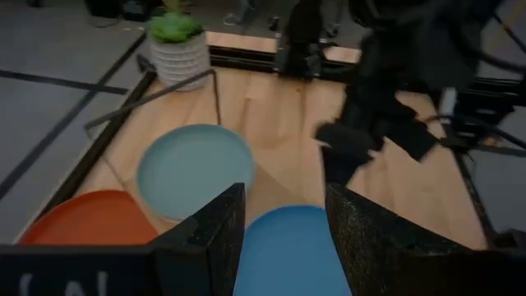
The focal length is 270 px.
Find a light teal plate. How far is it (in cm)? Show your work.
Pixel: (193, 168)
Edge pixels: (138, 192), (246, 143)
Size in the image = sqrt((246 - 138)**2 + (192 - 143)**2) = 119 px
True size ~ 18.3 cm
Distance = focal length * true size / size in the image = 270 * 18.3 / 119 = 41.5 cm
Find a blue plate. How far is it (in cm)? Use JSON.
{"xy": [287, 252], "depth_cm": 35.1}
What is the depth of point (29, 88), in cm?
187.3
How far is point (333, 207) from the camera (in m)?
0.095
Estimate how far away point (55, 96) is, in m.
1.836
